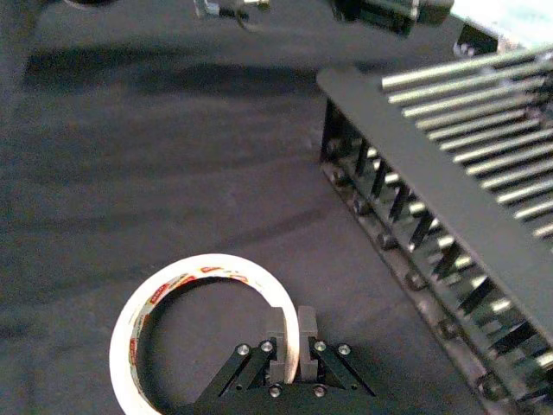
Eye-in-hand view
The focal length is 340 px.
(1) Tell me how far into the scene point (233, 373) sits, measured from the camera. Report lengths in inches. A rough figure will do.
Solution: 6 in
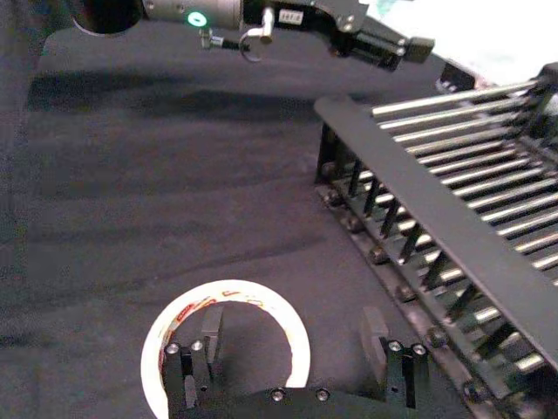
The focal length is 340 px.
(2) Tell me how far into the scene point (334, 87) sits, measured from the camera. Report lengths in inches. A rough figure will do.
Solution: 18 in
